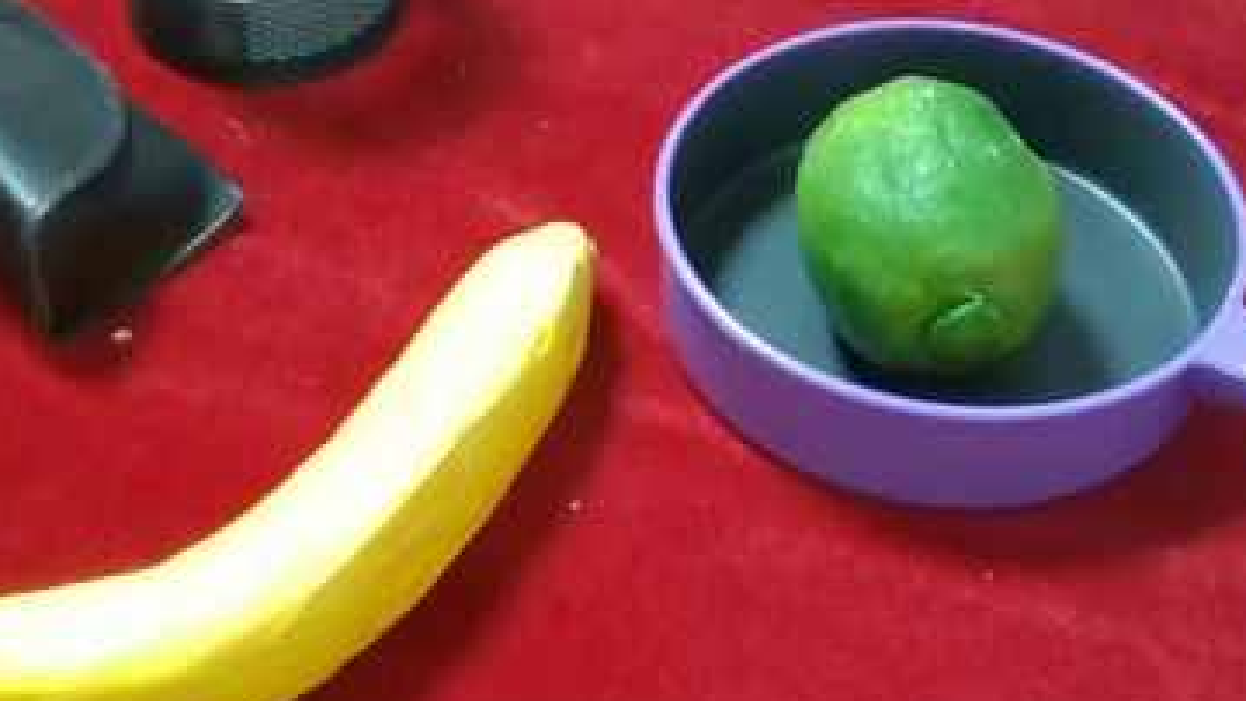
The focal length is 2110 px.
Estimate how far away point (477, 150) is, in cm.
58.8
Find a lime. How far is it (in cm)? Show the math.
Location: (931, 220)
Endpoints: (930, 78), (930, 379)
Apparent size = 379 - 78 = 301 px
Actual size: about 7.3 cm
Distance = focal length * actual size / apparent size = 2110 * 7.3 / 301 = 51.2 cm
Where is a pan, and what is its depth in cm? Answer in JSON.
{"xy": [758, 362], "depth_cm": 48.8}
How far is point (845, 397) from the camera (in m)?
0.476
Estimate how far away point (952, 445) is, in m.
0.478
